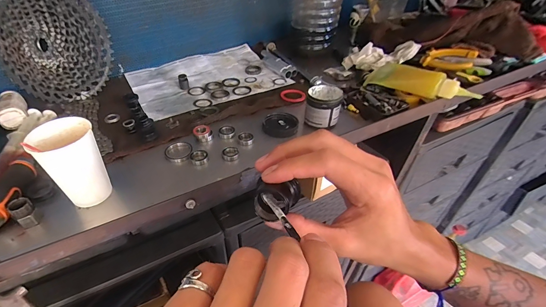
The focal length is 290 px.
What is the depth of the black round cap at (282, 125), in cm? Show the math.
Edges: (261, 125), (298, 125)
Physical size ≈ 5.9 cm
Size in pixels = 298 - 261 = 37 px
Depth = focal length * physical size / size in pixels = 290 * 5.9 / 37 = 46.2 cm
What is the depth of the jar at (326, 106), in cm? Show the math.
Edges: (324, 84), (324, 128)
Physical size ≈ 7.1 cm
Size in pixels = 128 - 84 = 44 px
Depth = focal length * physical size / size in pixels = 290 * 7.1 / 44 = 46.8 cm
